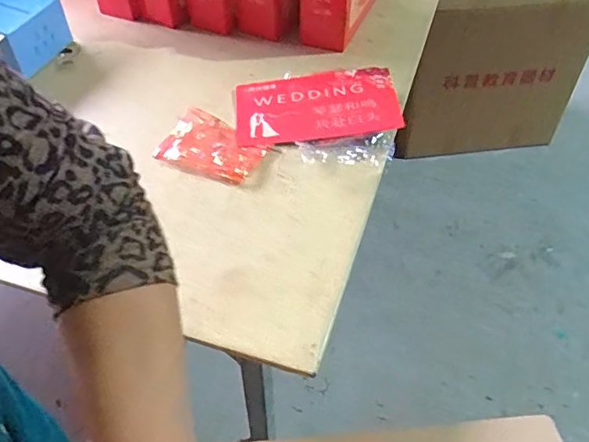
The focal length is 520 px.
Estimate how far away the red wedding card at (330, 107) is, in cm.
106.3
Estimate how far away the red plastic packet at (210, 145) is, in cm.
98.0
